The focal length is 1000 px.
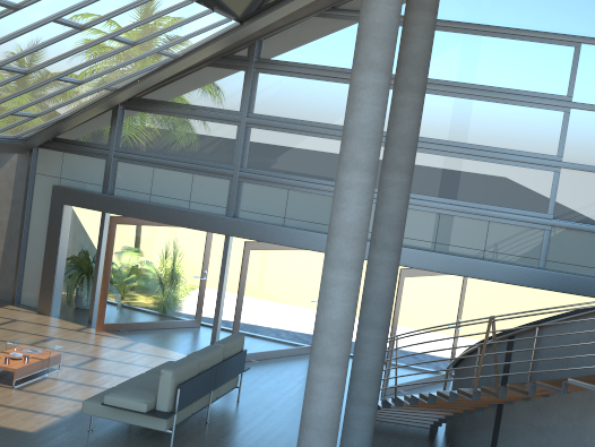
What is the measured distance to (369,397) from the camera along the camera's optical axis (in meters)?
11.7

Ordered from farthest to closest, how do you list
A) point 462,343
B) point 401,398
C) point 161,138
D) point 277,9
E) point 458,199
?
point 462,343
point 161,138
point 458,199
point 277,9
point 401,398

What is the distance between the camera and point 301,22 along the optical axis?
15887mm

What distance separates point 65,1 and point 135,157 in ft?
19.5

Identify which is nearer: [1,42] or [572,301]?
[1,42]

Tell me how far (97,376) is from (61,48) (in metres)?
4.55

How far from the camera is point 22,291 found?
18.2 meters

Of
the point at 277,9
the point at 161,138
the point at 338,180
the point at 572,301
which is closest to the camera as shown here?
the point at 338,180

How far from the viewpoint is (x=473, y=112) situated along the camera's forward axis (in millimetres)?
15215

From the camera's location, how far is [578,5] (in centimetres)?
1484

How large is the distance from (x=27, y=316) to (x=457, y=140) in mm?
7908

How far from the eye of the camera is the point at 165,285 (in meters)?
17.8

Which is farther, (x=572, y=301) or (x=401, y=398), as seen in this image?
(x=572, y=301)

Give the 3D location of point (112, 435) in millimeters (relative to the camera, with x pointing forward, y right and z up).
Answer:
(11593, -2136, -2443)

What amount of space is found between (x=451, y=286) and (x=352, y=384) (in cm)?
514

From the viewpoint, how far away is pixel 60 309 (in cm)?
1829

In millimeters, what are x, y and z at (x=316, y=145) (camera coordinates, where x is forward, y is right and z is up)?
(15887, 296, 1236)

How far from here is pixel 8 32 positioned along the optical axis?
38.0 ft

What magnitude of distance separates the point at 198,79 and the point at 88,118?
80.7 inches

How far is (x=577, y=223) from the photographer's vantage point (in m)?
15.0

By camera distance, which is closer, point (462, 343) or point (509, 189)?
point (509, 189)

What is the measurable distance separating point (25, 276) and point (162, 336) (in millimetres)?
2940

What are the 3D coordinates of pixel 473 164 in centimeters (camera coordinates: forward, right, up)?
(1526, 268, 90)
